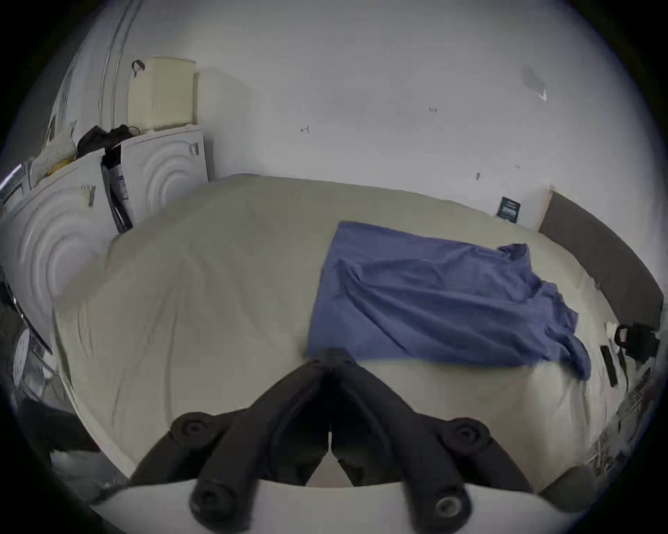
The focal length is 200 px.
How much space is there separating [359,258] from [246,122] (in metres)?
1.11

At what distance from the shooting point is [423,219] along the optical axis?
594mm

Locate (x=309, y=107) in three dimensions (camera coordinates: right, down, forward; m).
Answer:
(-0.126, -0.826, 0.793)

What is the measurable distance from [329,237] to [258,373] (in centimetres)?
31.1

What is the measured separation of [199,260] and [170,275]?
0.219ft

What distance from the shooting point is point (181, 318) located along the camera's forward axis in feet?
0.74

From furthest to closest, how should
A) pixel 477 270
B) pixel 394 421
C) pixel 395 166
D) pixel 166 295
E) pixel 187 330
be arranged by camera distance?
pixel 395 166 → pixel 477 270 → pixel 166 295 → pixel 187 330 → pixel 394 421

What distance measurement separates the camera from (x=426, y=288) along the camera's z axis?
29.9 cm

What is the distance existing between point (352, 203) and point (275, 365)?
1.849 feet

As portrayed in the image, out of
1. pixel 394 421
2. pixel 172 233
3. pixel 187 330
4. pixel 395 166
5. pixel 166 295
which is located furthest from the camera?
pixel 395 166

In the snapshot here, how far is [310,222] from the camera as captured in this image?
48.3cm

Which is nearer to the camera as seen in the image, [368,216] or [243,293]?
[243,293]

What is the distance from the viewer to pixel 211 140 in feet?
3.04

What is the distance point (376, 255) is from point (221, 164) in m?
1.22

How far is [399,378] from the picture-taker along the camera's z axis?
19.4 cm

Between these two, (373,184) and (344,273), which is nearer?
(344,273)

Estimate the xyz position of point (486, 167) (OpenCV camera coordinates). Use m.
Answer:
(0.854, -0.565, 0.796)

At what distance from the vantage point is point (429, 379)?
19.0 centimetres

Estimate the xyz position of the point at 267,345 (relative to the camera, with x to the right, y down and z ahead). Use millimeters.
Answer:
(-81, 93, 217)

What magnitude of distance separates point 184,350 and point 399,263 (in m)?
0.37

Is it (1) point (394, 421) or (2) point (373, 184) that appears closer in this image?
(1) point (394, 421)

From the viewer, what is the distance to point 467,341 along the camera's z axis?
0.722 ft

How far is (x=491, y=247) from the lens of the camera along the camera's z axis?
49.0cm
